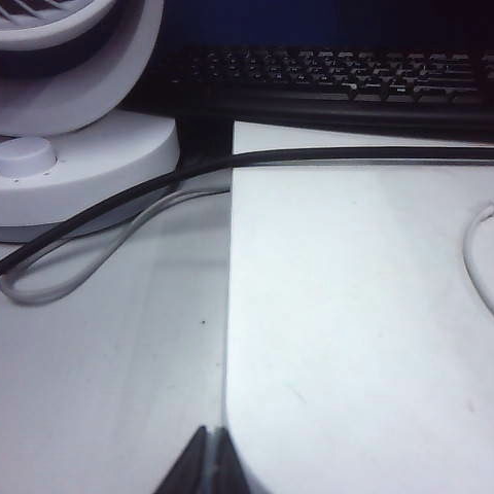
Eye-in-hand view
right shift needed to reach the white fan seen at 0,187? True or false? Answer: false
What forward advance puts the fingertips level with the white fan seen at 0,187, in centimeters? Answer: 21.5
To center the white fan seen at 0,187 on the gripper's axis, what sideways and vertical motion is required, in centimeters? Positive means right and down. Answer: -15.7, 3.2
